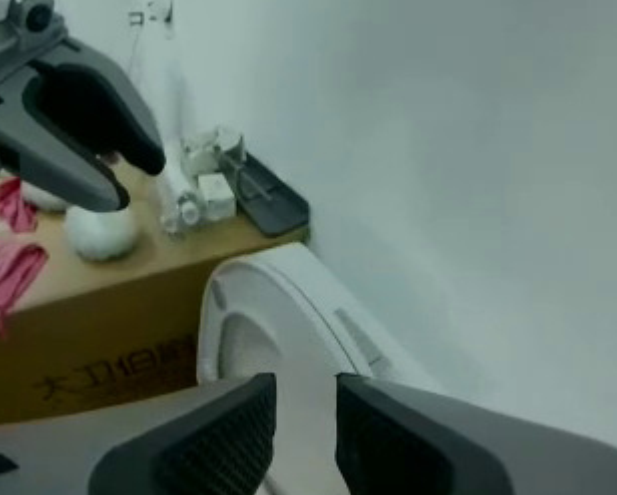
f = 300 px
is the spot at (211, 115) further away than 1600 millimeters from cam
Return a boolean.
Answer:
false
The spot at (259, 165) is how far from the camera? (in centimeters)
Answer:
70.6 centimeters
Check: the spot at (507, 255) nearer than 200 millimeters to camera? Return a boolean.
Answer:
false
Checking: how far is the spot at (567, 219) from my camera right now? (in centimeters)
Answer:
24.1 centimeters
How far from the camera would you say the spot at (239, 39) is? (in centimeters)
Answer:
67.1 centimeters
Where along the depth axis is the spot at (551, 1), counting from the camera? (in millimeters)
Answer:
181 millimeters
